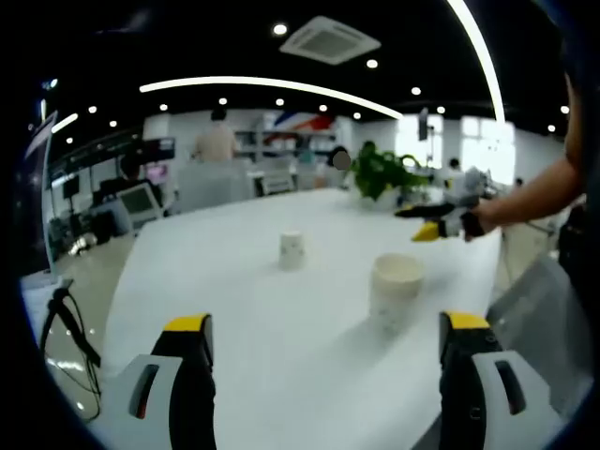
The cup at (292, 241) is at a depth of 42.2 cm.
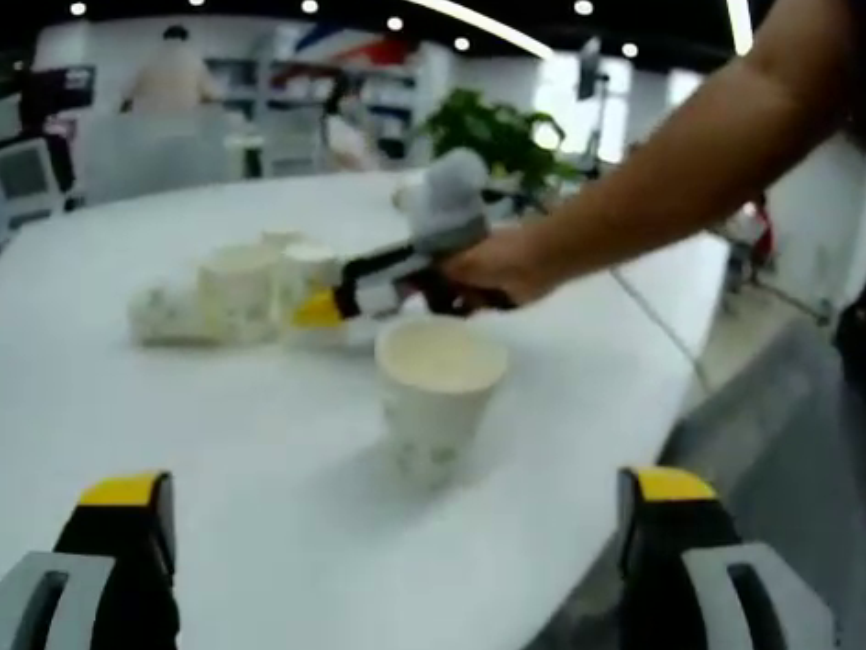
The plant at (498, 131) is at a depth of 75.1 cm.
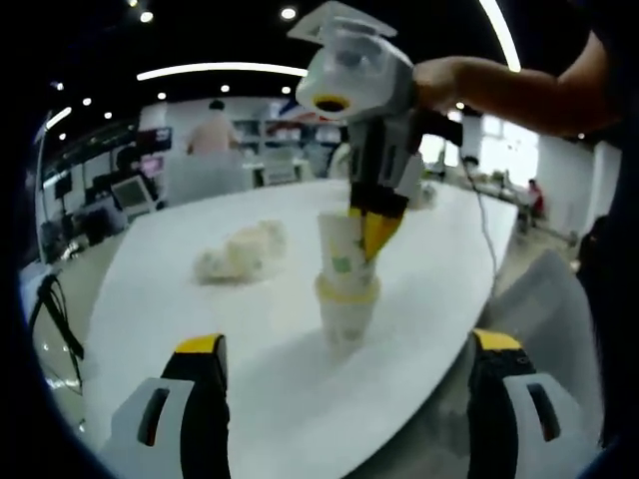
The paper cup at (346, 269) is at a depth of 20.5 cm.
